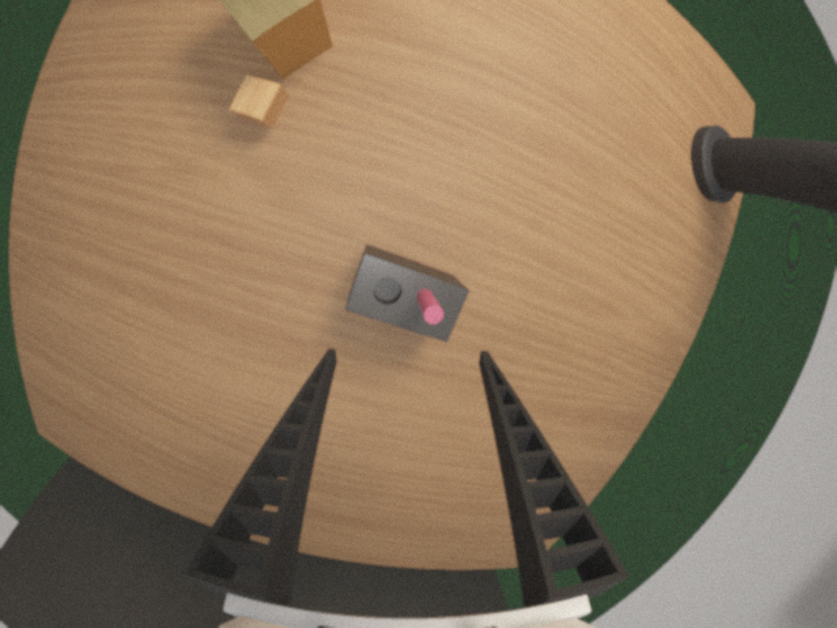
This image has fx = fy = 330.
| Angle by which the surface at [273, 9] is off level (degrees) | 0 |
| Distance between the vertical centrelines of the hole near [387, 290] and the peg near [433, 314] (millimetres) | 24 |
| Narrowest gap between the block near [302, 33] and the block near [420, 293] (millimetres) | 147 |
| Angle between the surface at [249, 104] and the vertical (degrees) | 90 |
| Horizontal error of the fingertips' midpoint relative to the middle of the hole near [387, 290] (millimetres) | 15 |
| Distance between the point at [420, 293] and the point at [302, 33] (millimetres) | 189 |
